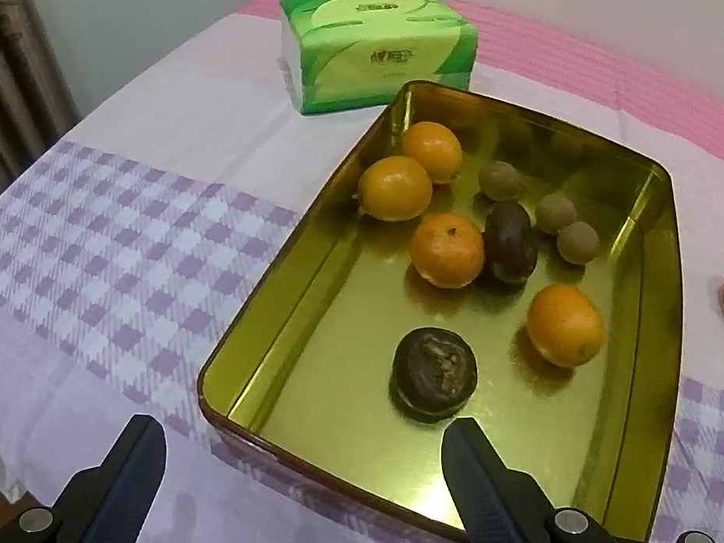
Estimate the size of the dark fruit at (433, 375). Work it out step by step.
Actual size ≈ 4.0 cm
Edges: (427, 421), (441, 329)
Size in pixels = √((441 − 427)² + (421 − 329)²) = 93 px
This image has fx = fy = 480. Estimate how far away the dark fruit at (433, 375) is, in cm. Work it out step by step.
Depth = focal length × actual size / size in pixels = 480 × 4.0 / 93 = 20.6 cm
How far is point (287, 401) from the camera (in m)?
0.215
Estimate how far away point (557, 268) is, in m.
0.244
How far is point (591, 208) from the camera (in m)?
0.266
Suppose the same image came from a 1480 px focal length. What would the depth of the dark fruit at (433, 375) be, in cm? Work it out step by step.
Depth = focal length × actual size / size in pixels = 1480 × 4.0 / 93 = 63.7 cm
